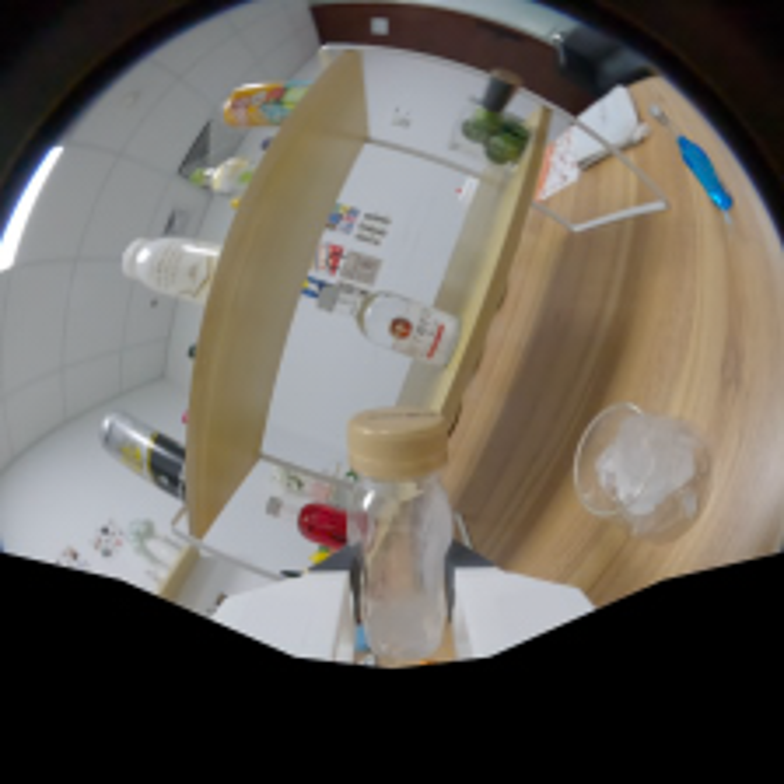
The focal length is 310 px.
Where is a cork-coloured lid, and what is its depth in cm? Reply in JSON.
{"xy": [386, 446], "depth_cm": 9.1}
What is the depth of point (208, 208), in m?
1.711
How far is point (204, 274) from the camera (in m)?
0.182
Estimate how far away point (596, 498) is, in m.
0.144
